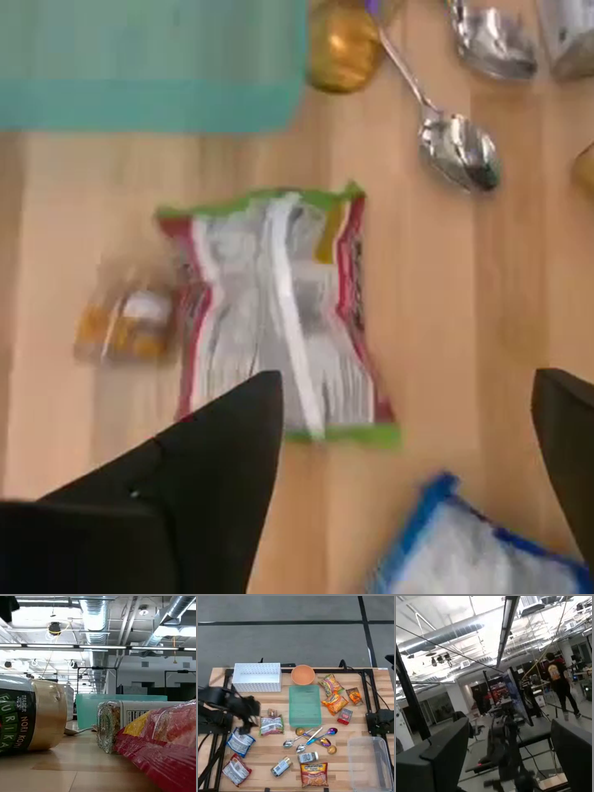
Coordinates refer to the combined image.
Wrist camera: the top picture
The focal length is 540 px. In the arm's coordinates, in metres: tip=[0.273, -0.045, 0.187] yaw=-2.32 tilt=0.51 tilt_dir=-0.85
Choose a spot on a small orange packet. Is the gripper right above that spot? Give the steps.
Small orange packet: pixel (132, 317)
Going straight down, the gripper lands at: (368, 392)
Gap right in the picture: about -0.118 m
Gap up in the picture: about 0.036 m
Picture right, in the arm's axes = (cos(yaw), sin(yaw)) = (cos(-2.32), sin(-2.32)) = (-0.681, -0.732)
Picture up, in the arm's axes = (-sin(yaw), cos(yaw)) = (0.732, -0.681)
Move = gap right * picture right + gap up * picture up = -0.118 * (-0.681, -0.732) + 0.036 * (0.732, -0.681) = (0.107, 0.062) m
New position = tip + move = (0.273, -0.045) + (0.107, 0.062) = (0.380, 0.017) m
Distance to move = sqrt(0.107^2 + 0.062^2) = 0.124 m
Lined up (within 0.02 m)? 0.124 >= 0.02, so no
